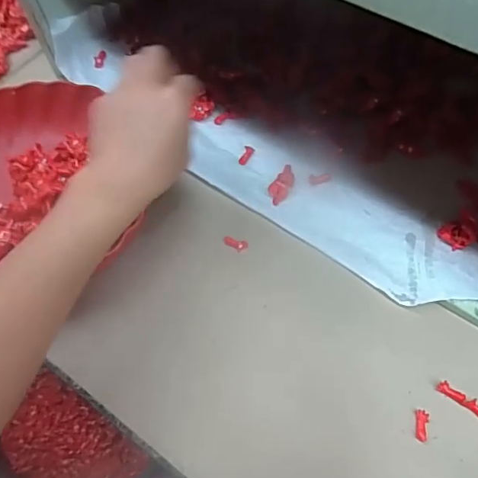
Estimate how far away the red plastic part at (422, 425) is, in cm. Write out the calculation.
Opposite edges: (421, 409), (422, 442)
Real span: about 2.7 cm
Apparent span = sqrt((422 - 421)^2 + (442 - 409)^2) = 33 px
Focal length: about 470 px
Distance from the camera = focal length * real span / apparent span = 470 * 2.7 / 33 = 38.5 cm
